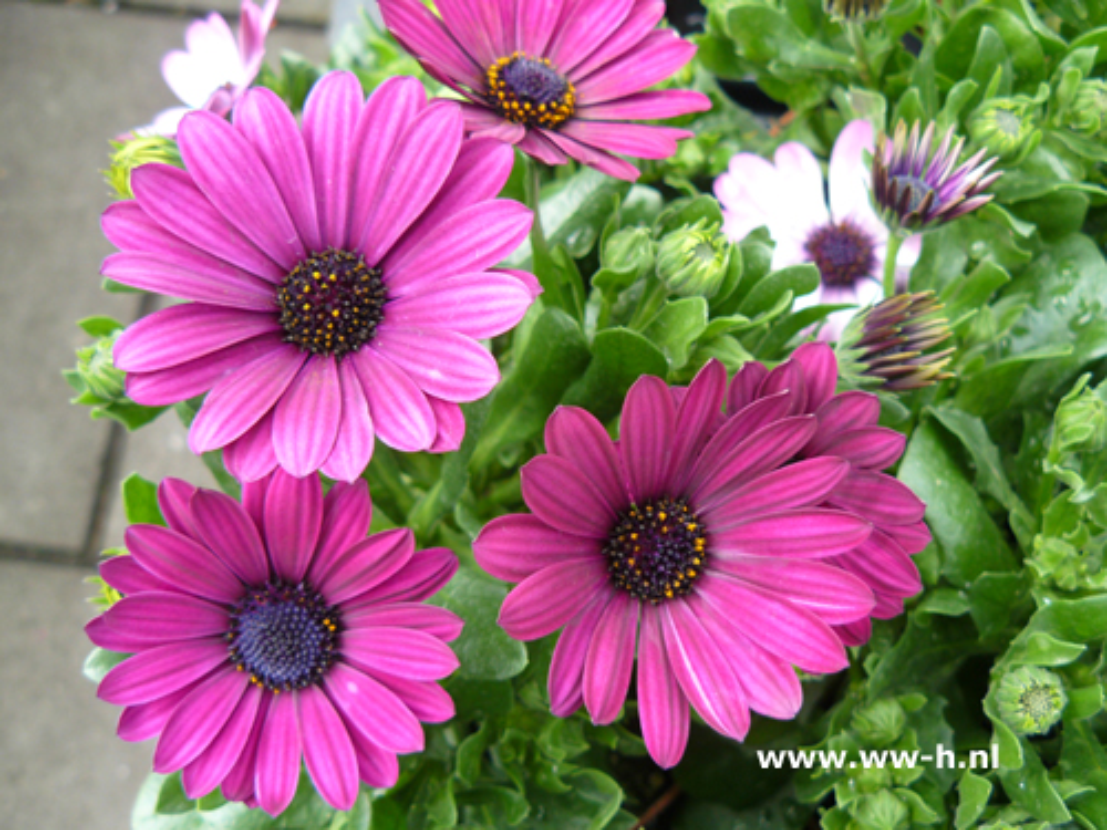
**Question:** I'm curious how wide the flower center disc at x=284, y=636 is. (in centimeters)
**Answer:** About 1.6 centimeters.

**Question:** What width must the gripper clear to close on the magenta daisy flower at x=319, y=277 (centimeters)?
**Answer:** About 6.0 centimeters.

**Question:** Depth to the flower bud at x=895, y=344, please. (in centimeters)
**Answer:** About 22.3 centimeters.

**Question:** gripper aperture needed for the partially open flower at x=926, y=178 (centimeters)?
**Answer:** About 2.0 centimeters.

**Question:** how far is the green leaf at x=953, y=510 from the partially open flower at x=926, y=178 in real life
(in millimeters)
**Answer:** About 54 millimeters.

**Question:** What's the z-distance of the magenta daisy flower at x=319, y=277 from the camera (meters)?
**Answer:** About 0.212 meters.

